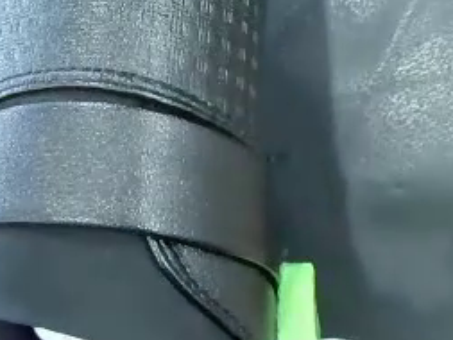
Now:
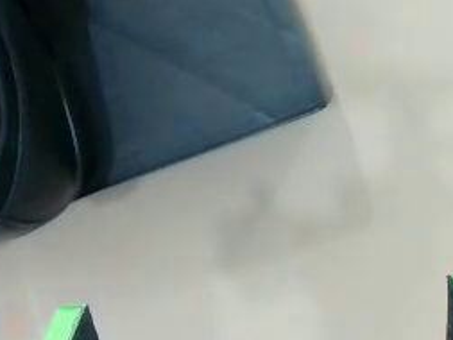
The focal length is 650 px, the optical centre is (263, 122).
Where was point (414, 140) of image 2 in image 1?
out of view
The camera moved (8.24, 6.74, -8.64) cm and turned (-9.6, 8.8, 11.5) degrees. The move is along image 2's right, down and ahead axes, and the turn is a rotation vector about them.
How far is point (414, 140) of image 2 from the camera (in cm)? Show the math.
Match in image 1: out of view, so can't triangulate
Depth by eye: about 35.1 cm
